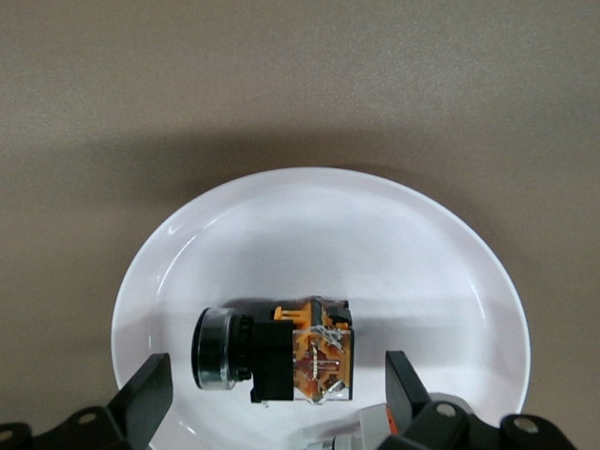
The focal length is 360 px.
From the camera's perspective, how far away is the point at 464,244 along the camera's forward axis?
158 millimetres

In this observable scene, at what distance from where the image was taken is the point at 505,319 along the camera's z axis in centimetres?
16.3

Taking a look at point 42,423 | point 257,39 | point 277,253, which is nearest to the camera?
point 257,39

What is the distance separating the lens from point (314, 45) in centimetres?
14.7

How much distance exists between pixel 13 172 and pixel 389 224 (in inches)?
6.97

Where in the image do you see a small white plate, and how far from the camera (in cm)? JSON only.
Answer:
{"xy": [328, 226], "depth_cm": 16.5}

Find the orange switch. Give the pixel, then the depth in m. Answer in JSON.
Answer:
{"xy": [277, 352], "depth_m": 0.155}

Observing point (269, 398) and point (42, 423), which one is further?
point (42, 423)

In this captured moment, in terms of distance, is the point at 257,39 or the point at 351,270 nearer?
the point at 257,39

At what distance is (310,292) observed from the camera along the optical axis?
176 mm

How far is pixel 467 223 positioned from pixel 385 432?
0.11 meters

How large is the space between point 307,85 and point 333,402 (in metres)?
0.16

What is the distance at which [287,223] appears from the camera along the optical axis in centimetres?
16.6

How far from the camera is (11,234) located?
17.8 cm

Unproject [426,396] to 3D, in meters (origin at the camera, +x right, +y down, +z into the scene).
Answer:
(0.039, 0.054, 0.114)

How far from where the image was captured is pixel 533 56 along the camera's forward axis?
14.3 centimetres

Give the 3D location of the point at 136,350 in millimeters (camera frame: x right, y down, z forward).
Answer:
(-83, 62, 180)

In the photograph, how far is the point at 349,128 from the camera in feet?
0.51

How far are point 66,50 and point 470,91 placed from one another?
17.1 cm
